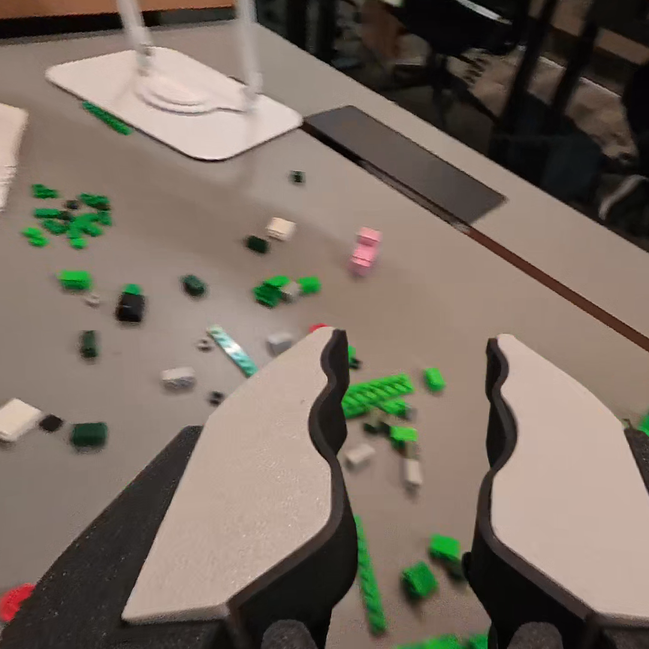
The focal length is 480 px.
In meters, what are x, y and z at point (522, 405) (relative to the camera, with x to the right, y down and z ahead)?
(0.040, 0.017, 0.091)

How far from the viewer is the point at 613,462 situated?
7.4 cm

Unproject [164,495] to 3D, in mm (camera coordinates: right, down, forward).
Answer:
(-25, 28, 81)

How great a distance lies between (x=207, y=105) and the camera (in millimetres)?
599

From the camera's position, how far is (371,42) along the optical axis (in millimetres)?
2882

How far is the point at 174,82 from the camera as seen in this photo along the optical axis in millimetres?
618

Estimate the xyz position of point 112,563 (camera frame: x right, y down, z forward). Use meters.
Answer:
(-0.029, 0.034, 0.071)

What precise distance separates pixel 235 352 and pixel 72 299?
121 mm

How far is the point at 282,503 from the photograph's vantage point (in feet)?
0.25

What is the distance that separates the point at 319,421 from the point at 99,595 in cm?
4.3

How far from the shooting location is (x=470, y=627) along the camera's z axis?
23.8 centimetres

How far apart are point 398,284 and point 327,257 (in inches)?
2.69

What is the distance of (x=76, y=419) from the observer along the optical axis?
315 millimetres

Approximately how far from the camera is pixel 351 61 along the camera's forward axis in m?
2.70

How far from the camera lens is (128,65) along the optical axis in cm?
64.8
